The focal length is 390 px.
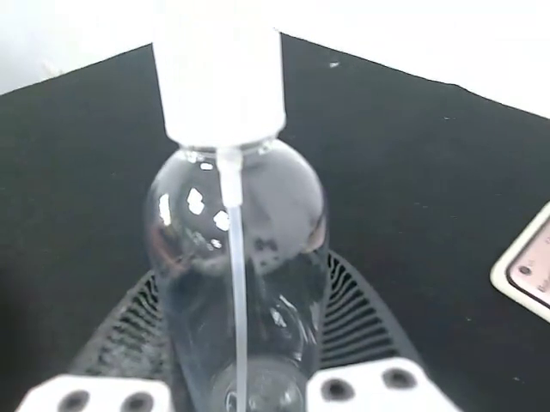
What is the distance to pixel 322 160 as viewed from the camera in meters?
0.248

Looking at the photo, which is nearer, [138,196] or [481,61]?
[138,196]

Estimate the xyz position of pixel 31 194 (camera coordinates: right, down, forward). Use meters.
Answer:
(-0.146, -0.004, 0.239)

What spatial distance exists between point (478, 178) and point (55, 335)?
0.767 ft

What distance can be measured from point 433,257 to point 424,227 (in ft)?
0.065

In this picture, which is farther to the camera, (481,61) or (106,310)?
(481,61)

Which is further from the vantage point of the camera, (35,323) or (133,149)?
(133,149)

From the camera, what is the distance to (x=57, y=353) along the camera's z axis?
16.3 cm

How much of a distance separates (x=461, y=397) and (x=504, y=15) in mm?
283

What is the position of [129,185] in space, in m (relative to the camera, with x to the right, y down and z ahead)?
(-0.086, -0.009, 0.238)

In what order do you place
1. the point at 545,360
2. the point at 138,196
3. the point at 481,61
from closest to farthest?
the point at 545,360 → the point at 138,196 → the point at 481,61

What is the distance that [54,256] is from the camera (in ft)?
0.658

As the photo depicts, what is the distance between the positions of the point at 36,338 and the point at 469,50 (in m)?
0.359

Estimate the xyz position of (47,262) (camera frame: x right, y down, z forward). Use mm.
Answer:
(-112, 31, 198)

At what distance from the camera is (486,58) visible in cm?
31.8

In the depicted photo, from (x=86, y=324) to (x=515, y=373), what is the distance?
176 millimetres

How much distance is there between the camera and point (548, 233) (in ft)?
0.634

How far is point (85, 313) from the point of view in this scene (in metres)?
0.176

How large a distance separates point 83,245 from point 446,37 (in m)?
0.322

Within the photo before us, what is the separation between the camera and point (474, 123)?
0.871ft

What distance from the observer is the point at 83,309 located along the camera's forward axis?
6.98 inches

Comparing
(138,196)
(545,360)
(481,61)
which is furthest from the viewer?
(481,61)

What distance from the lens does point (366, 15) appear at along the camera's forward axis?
0.377 meters
